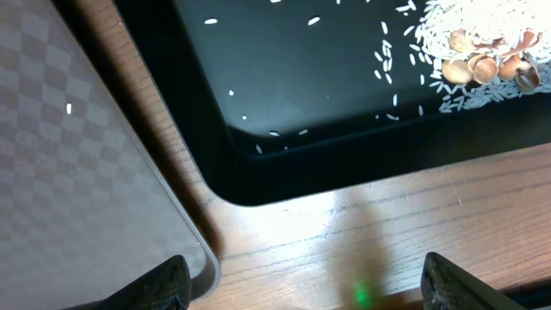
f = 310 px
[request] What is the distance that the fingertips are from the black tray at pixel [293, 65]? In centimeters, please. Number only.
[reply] 12
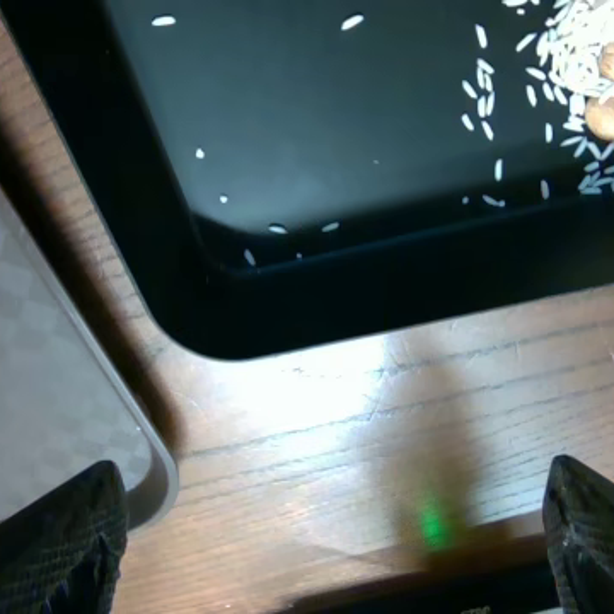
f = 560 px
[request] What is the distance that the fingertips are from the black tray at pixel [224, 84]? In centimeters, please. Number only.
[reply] 13
